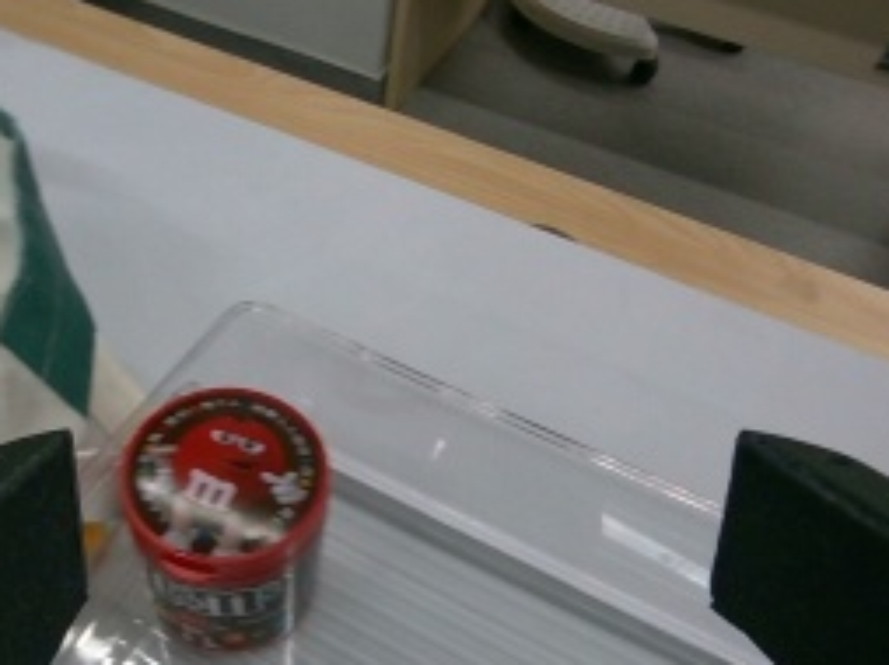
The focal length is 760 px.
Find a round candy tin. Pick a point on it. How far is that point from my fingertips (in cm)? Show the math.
Where the fingertips would meet: pixel (395, 460), depth ≈ 11.2 cm
Round candy tin: pixel (225, 477), depth ≈ 22.8 cm
Forward = object depth − fingertip depth = 22.8 − 11.2 = 11.6 cm
Right of the fingertips ≈ -4.1 cm
Down from the fingertips ≈ 1.2 cm
Distance = √(forward² + right² + down²) = √(11.6² + (-4.1)² + 1.2²) = 12.4 cm
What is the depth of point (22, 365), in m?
0.238
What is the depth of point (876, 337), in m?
0.429
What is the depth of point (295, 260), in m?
0.408
